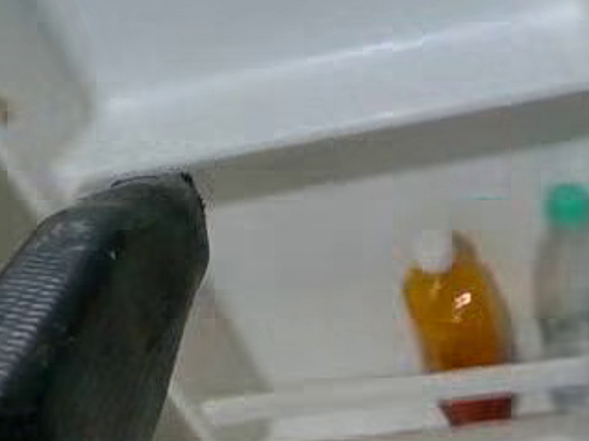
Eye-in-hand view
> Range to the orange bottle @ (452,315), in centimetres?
52.9 cm from the camera.
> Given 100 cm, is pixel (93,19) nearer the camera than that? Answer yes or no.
yes
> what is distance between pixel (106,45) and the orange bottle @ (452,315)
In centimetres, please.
About 29.0 cm, straight-line.
